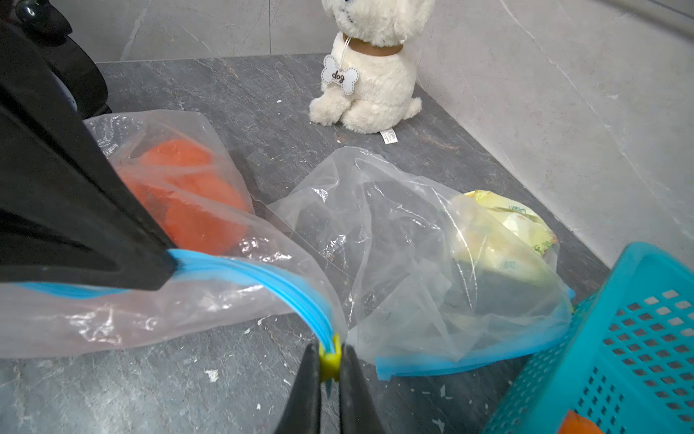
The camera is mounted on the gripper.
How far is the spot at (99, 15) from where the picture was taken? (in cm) 41.5 cm
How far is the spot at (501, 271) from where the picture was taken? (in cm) 25.9 cm
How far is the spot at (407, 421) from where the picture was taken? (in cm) 20.6 cm
